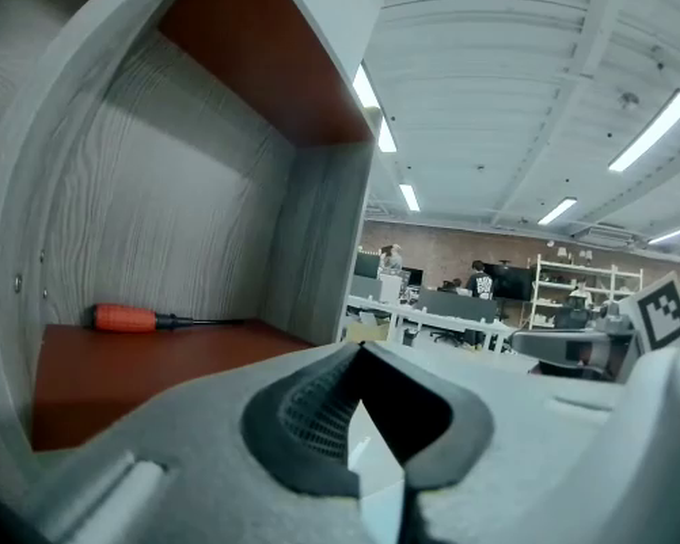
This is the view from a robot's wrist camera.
What's the distance to point <511, 318> from the camera position?
About 3.67 m.

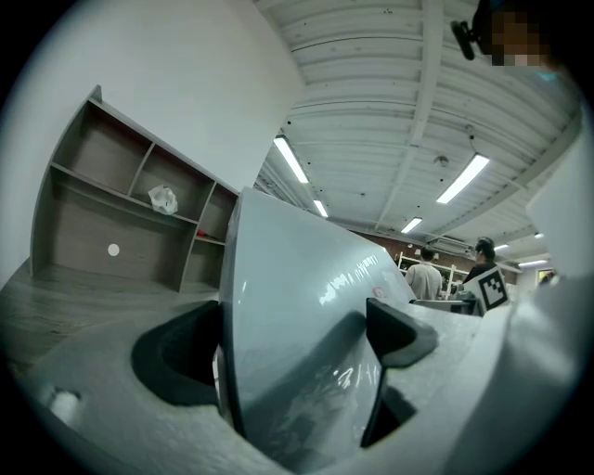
What's the distance to point <175, 203> from the camera position?
About 0.44 m.

